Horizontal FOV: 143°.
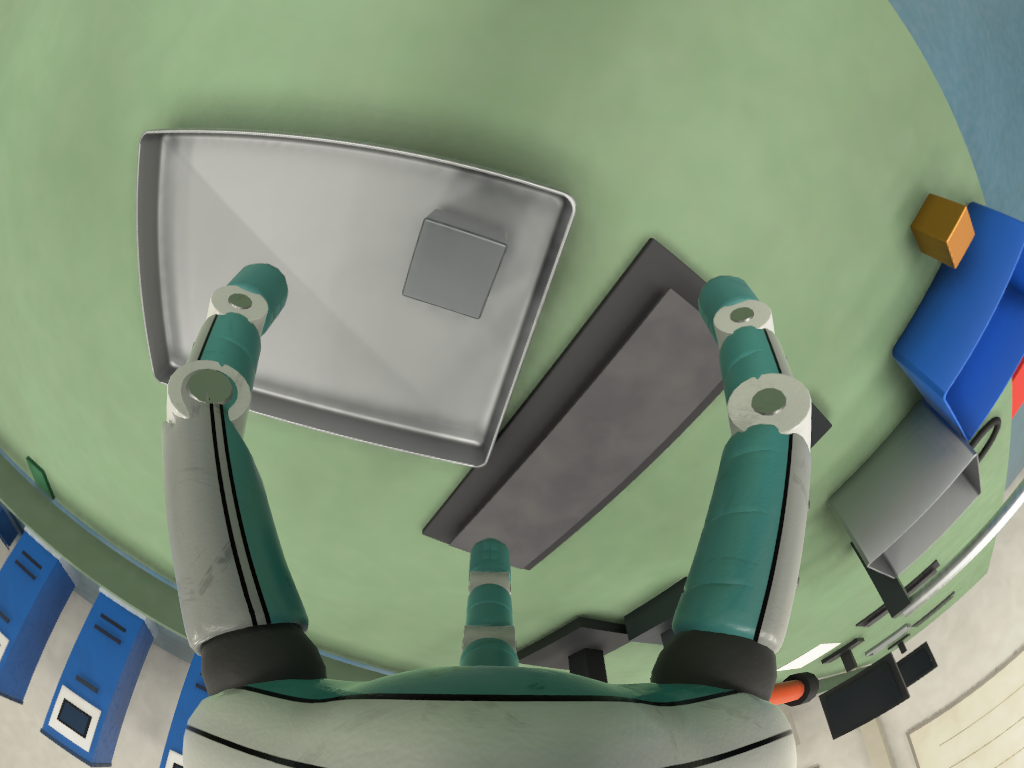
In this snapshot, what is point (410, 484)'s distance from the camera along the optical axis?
1.248ft

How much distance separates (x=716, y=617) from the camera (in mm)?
45

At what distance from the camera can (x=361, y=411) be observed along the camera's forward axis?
12.96 inches

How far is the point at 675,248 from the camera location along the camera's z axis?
26.4 centimetres

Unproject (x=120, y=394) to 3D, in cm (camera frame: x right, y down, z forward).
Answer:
(-44.7, 1.2, 31.7)

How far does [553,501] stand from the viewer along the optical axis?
363 mm

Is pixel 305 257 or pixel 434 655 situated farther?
pixel 434 655

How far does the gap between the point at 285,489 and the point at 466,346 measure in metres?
0.269

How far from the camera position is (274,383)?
31.2cm

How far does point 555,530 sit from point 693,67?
40.9 cm

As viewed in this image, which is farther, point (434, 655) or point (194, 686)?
point (194, 686)

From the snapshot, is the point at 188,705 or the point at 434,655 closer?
the point at 434,655

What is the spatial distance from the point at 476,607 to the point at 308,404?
0.837 feet

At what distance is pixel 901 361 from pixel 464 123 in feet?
1.539

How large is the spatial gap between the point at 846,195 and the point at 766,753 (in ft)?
1.235

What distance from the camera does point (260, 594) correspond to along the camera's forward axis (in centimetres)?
4.3

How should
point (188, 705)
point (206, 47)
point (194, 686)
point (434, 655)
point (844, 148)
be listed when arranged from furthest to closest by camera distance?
point (194, 686) > point (188, 705) > point (434, 655) > point (844, 148) > point (206, 47)

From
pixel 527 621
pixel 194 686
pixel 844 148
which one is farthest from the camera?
pixel 194 686

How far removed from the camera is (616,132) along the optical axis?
0.222 meters

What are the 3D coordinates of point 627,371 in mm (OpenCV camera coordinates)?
(84, -9, 291)

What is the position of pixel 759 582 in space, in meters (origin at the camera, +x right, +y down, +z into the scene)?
(0.035, 0.028, 0.046)

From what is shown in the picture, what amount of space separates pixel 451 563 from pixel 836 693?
5.927ft

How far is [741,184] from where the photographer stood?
23.7 cm
